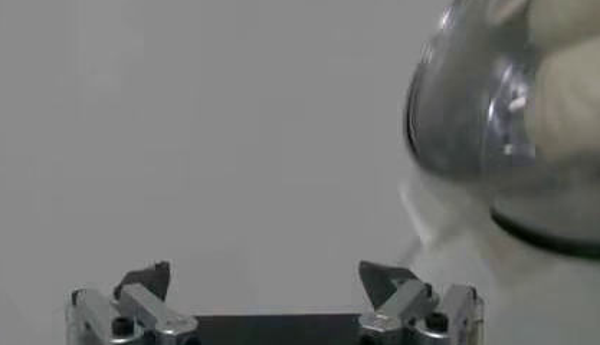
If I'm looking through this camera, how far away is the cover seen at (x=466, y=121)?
389 mm, roughly.
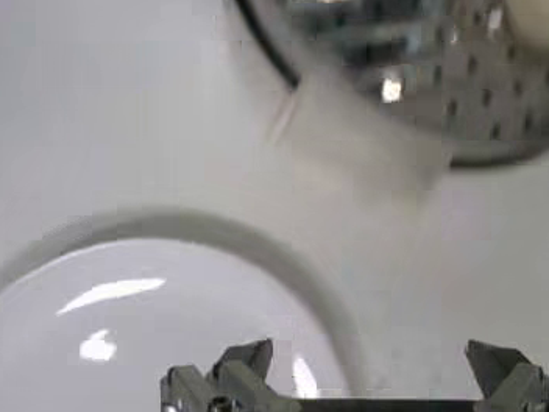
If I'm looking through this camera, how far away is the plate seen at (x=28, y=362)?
410 mm, roughly.
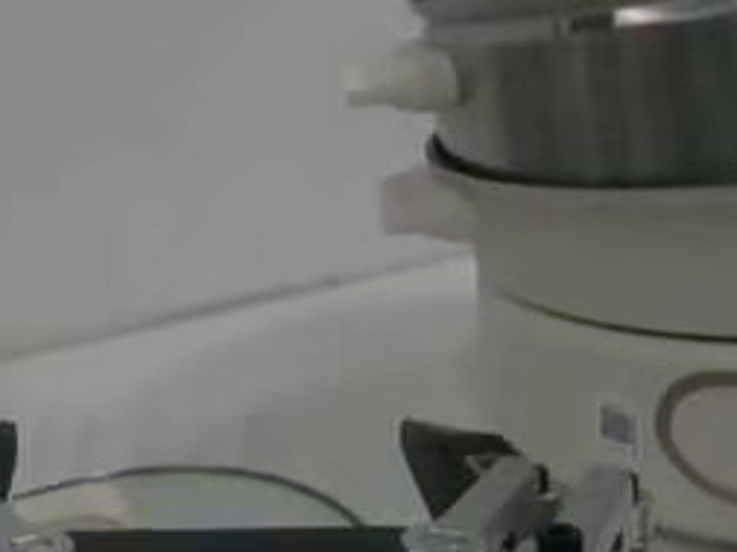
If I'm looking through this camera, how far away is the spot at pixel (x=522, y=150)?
395 mm, roughly.
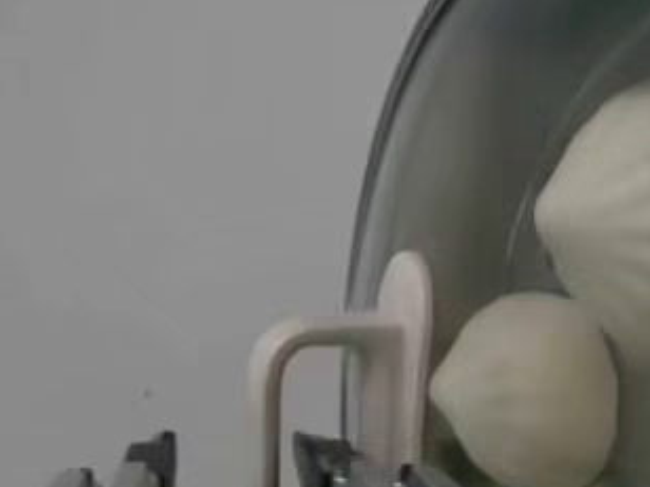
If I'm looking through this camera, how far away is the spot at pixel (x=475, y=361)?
269 mm, roughly.
